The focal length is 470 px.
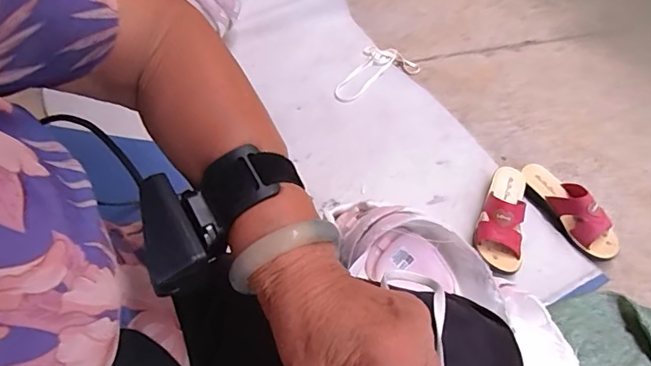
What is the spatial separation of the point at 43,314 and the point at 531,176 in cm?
92.0

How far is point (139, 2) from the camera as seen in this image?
11.32 inches

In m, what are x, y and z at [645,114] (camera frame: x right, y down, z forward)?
(0.801, -0.170, 1.131)

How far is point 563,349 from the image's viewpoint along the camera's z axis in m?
0.668

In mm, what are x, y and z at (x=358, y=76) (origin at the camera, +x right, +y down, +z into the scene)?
(83, -266, 1165)

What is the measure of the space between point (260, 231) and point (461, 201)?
2.439ft

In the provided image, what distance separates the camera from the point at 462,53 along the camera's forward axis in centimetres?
122.8

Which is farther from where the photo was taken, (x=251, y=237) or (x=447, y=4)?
(x=447, y=4)

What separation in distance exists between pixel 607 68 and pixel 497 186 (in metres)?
0.630

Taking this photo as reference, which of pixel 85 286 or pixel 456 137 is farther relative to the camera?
pixel 456 137

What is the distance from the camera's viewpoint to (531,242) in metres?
0.900

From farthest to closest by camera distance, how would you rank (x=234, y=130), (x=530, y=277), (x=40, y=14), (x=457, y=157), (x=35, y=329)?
(x=457, y=157) → (x=530, y=277) → (x=234, y=130) → (x=40, y=14) → (x=35, y=329)

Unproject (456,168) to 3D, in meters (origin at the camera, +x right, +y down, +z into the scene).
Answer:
(0.280, -0.032, 0.987)

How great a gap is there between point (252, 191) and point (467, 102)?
0.965 m

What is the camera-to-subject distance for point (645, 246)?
0.884 meters

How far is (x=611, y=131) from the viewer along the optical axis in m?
1.079

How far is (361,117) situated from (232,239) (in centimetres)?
84.2

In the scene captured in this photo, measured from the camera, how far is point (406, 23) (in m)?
1.283

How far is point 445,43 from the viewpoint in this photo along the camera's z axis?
1.238m

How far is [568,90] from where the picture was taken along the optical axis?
3.829 feet

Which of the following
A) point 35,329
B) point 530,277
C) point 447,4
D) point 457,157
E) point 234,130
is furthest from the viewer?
point 447,4

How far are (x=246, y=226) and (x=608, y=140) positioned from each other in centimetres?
106.9

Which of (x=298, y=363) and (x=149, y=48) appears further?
(x=149, y=48)
